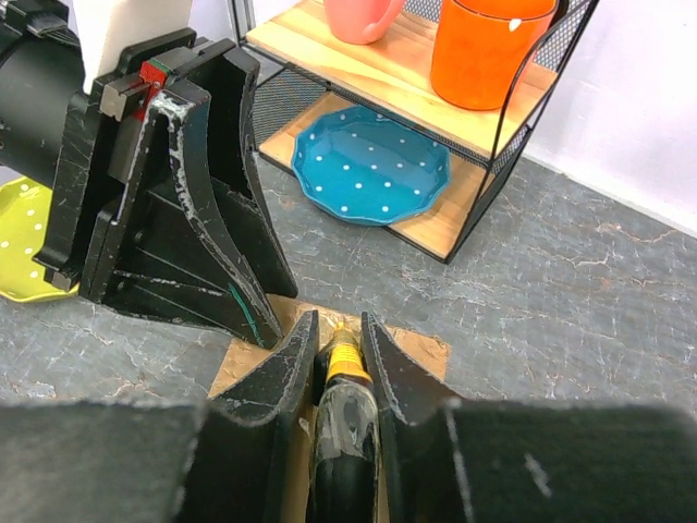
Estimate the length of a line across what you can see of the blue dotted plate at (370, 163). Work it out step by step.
True size: about 19.3 cm
Edges: (297, 136), (433, 202)
Size in the image = sqrt((433 - 297)^2 + (202 - 136)^2) = 151 px
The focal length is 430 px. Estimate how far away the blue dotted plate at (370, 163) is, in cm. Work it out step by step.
Distance from the camera = focal length * true size / size in the image = 430 * 19.3 / 151 = 55.0 cm
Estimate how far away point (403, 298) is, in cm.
47.1
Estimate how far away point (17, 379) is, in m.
0.41
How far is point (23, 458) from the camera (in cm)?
3.2
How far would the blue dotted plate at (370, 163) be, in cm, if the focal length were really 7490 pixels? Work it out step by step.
Distance from the camera = focal length * true size / size in the image = 7490 * 19.3 / 151 = 957.3 cm
